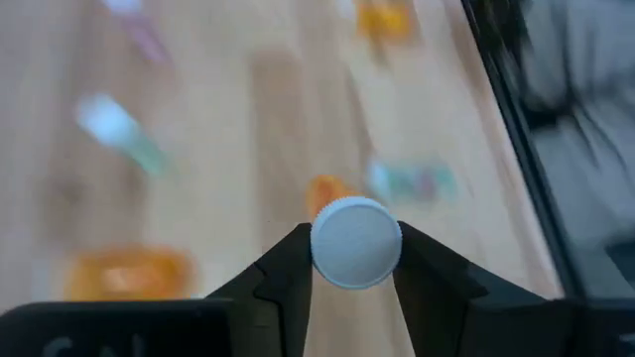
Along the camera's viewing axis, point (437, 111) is 324 mm out.
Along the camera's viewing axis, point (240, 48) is 339 mm out.
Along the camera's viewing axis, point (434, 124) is 318 mm out.
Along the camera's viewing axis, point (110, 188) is 274 mm out.
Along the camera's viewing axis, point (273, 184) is 284 mm out.
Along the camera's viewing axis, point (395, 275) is 98 mm out.
